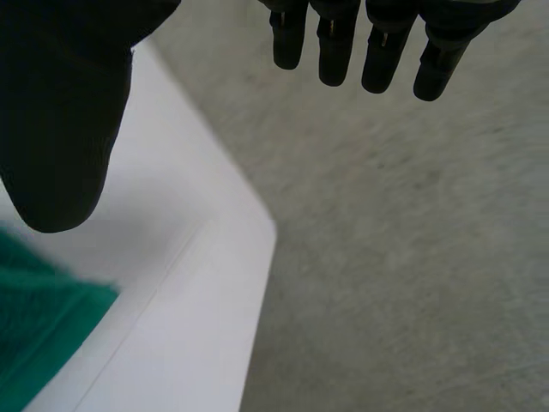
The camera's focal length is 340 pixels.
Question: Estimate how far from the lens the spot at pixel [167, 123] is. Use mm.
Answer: 447 mm.

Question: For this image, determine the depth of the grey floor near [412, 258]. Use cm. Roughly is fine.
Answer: 62 cm.

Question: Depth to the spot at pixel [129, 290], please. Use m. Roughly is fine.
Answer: 0.26 m.

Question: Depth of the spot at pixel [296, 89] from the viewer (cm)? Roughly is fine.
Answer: 53 cm.

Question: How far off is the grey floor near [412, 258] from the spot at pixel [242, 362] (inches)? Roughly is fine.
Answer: 16 in.

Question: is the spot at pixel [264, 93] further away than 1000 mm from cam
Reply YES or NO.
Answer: NO.

